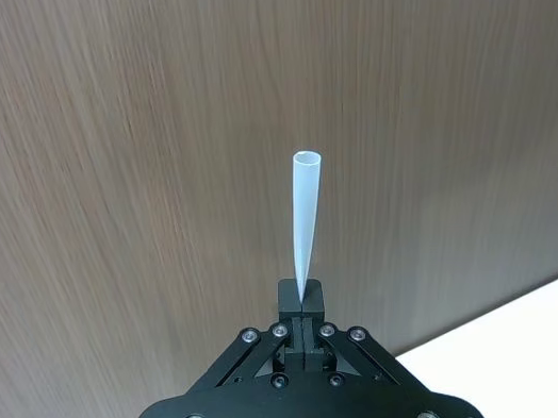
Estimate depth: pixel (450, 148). 0.359 metres
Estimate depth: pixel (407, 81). 0.309 metres
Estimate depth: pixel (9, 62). 0.201 metres
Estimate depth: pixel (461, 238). 0.422 metres
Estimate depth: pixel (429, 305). 0.450 metres
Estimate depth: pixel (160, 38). 0.226 metres
